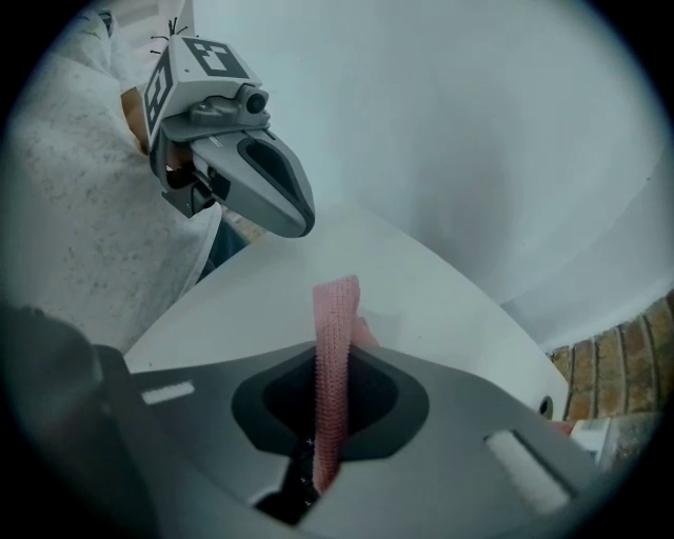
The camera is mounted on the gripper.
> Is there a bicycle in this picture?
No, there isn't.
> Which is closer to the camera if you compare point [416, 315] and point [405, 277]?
Point [416, 315].
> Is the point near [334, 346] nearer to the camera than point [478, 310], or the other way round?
The point near [334, 346].
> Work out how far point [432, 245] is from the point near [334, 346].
37.8 cm.
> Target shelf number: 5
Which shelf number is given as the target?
Shelf 5
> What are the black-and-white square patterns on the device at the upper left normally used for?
Helping cameras track position
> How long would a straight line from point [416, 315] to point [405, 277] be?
4.7 cm.
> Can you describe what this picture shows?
A fisheye view from a grey gripper holding a strip of pink fabric over a white surface, with another grey gripper bearing black-and-white markers held by a person at the upper left.
